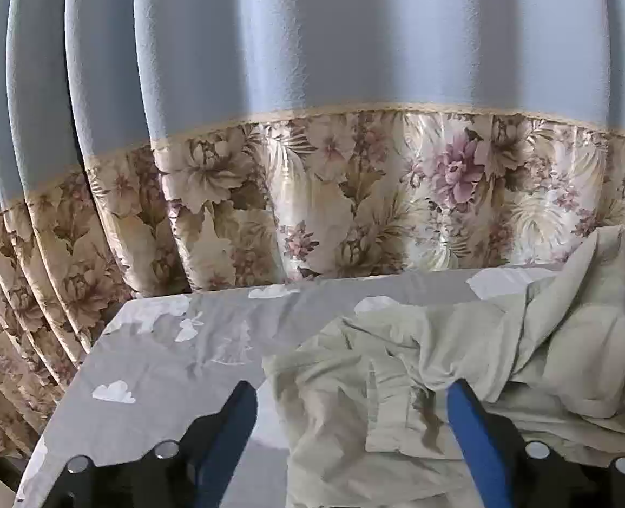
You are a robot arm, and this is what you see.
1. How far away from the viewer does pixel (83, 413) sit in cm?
31 cm
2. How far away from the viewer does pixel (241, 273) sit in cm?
61 cm
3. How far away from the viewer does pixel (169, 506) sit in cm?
5 cm
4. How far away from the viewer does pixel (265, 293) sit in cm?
49 cm
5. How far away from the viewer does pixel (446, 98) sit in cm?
43 cm
